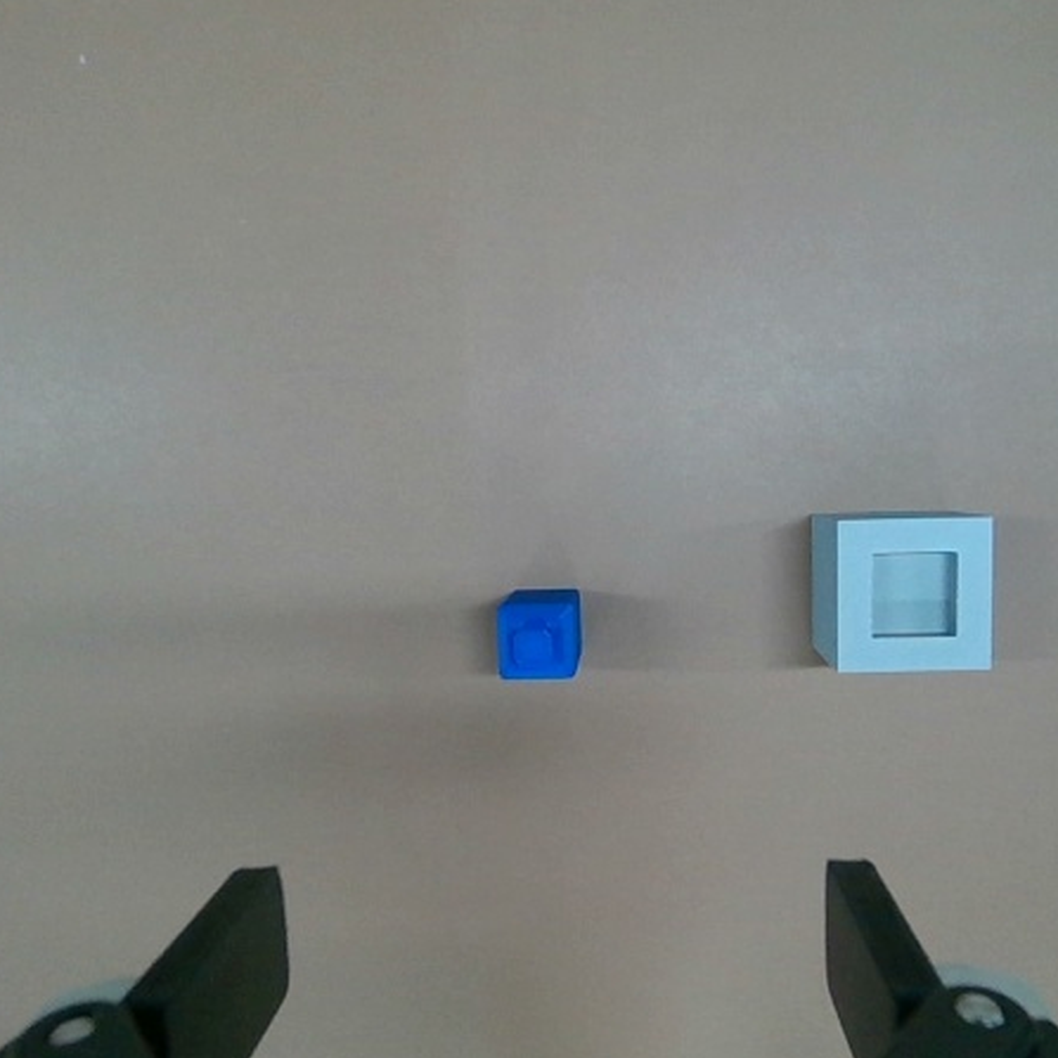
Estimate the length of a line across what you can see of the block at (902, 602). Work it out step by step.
Real size ≈ 9.1 cm
Edge pixels: (902, 514), (902, 671)
Size in pixels = 671 - 514 = 157 px
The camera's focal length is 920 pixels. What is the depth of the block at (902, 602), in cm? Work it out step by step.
Distance = focal length × real size / size in pixels = 920 × 9.1 / 157 = 53.3 cm
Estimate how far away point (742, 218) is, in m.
0.591
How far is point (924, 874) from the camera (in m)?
0.624
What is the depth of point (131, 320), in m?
0.602
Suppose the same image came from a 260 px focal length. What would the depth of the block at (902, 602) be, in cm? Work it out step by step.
Distance = focal length × real size / size in pixels = 260 × 9.1 / 157 = 15.1 cm
